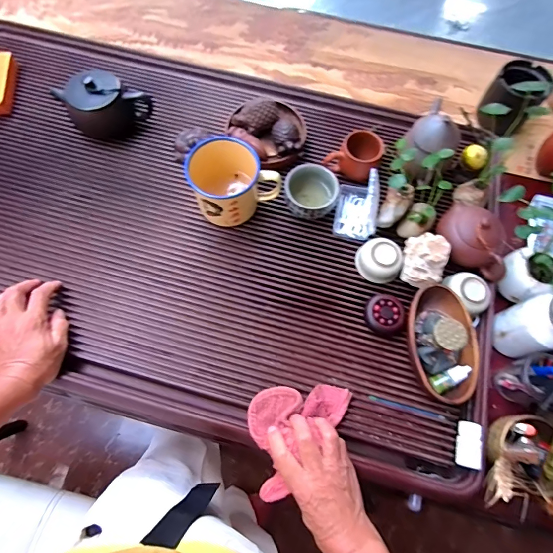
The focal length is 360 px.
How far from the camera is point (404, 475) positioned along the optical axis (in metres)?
0.424

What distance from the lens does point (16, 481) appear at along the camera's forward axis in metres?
0.717

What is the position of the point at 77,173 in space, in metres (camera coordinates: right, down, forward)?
(-0.320, -0.166, 0.586)

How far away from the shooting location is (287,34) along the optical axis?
759 millimetres

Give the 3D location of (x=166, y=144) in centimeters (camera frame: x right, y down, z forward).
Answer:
(-17.7, -21.3, 58.4)

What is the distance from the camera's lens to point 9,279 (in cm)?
52.3

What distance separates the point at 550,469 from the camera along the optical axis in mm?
441

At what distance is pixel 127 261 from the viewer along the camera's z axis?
1.745 feet

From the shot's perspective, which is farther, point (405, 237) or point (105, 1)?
point (105, 1)

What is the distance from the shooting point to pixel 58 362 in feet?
1.479

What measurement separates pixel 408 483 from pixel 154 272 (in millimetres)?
425

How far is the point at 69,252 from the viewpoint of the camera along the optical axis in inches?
20.75

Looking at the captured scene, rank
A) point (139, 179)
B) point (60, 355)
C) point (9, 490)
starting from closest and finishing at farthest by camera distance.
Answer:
point (60, 355) < point (139, 179) < point (9, 490)

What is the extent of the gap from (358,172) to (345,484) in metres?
0.422

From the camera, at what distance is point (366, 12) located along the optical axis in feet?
6.148

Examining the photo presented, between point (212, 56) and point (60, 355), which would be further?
point (212, 56)

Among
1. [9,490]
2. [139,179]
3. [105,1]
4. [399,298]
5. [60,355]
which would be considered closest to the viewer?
[60,355]

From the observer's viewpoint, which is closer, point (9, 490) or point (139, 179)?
point (139, 179)

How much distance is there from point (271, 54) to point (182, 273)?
1.670 ft

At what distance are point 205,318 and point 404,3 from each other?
7.196 feet

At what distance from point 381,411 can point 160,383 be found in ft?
0.969

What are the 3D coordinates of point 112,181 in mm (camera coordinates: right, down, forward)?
(-262, -152, 583)

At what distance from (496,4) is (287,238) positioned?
2555mm
